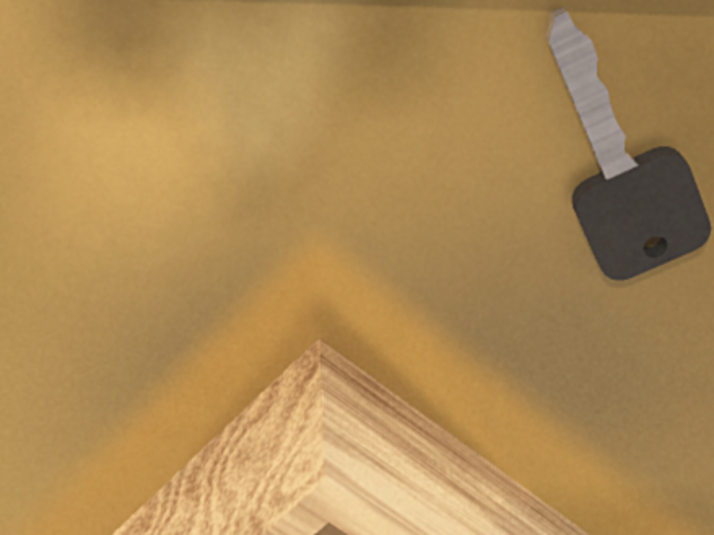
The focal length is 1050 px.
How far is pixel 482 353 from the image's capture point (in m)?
0.18

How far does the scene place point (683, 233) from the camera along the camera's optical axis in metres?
0.17

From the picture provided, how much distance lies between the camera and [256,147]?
163 millimetres

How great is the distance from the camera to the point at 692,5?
15.6cm

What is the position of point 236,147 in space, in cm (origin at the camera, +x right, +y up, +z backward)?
(-1.9, 1.9, -16.2)

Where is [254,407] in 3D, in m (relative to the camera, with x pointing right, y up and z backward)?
(-0.018, -0.025, -0.185)

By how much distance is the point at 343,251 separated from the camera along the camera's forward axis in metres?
0.17

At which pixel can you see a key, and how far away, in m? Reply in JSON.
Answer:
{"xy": [625, 181], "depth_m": 0.165}

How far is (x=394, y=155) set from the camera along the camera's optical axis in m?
0.17

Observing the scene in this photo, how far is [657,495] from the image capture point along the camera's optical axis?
0.667 feet

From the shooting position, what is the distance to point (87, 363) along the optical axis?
0.18m
